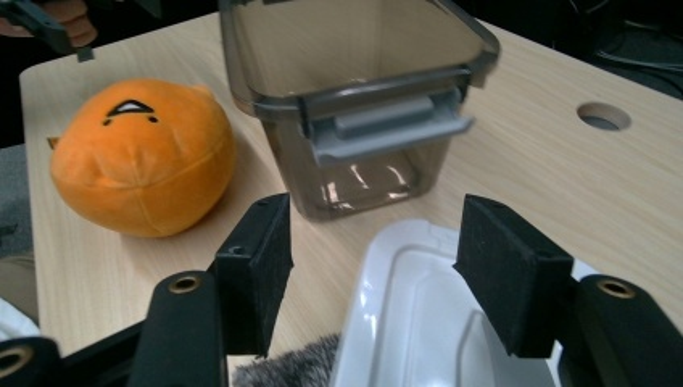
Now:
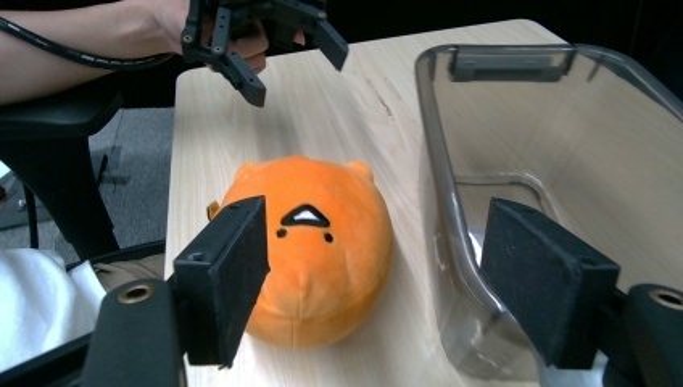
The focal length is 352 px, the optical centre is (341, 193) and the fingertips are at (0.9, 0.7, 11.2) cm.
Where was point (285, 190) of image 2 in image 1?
[109, 96]
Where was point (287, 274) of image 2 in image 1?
[116, 149]
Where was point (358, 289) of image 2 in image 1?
[191, 157]
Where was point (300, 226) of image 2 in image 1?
[124, 114]
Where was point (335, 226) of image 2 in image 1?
[159, 112]
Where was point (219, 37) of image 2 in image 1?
out of view
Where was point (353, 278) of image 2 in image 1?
[183, 148]
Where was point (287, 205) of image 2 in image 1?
[111, 103]
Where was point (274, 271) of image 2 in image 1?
[105, 150]
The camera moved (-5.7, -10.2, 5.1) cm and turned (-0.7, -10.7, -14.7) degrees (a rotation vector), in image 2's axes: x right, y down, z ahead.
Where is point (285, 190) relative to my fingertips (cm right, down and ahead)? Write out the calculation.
Same point in image 1: (109, 96)
Lens distortion: small
With the camera's turn undone = (109, 96) rotated by (0.7, 10.7, 14.7) degrees = (221, 57)
Parallax in y = 57 - 190 = -133 px
Pixels from centre = 57 - 193 = -136 px
Depth = (focal length * move down - pixels from centre * move ahead) / parallax = (352 * (-10.2) - (-136) * 5.1) / (-133) = (-3590.4 - (-693.6)) / (-133) = -2896.8 / (-133) = 21.8 cm
Right of the camera = (x - centre x) * depth / focal length = (285 - 341) * 21.8 / 352 = -3.5 cm
Down from the camera = (y - centre y) * depth / focal length = (190 - 193) * 21.8 / 352 = -0.2 cm
Offset = (right, down, depth) - fingertips = (-3.5, -0.2, 21.8) - (0.9, 0.7, 11.2) = (-4.4, -0.9, 10.6) cm
Between the fingers? no
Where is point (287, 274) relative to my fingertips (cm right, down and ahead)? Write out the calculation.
Same point in image 1: (116, 149)
Lens distortion: small
With the camera's turn undone = (116, 149) rotated by (0.7, 10.7, 14.7) degrees = (215, 106)
Parallax in y = 106 - 274 = -168 px
Pixels from centre = 106 - 193 = -87 px
Depth = (focal length * move down - pixels from centre * move ahead) / parallax = (352 * (-10.2) - (-87) * 5.1) / (-168) = (-3590.4 - (-443.7)) / (-168) = -3146.7 / (-168) = 18.7 cm
Right of the camera = (x - centre x) * depth / focal length = (287 - 341) * 18.7 / 352 = -2.9 cm
Down from the camera = (y - centre y) * depth / focal length = (274 - 193) * 18.7 / 352 = 4.3 cm
Offset = (right, down, depth) - fingertips = (-2.9, 4.3, 18.7) - (0.9, 0.7, 11.2) = (-3.8, 3.6, 7.5) cm
Between the fingers? no
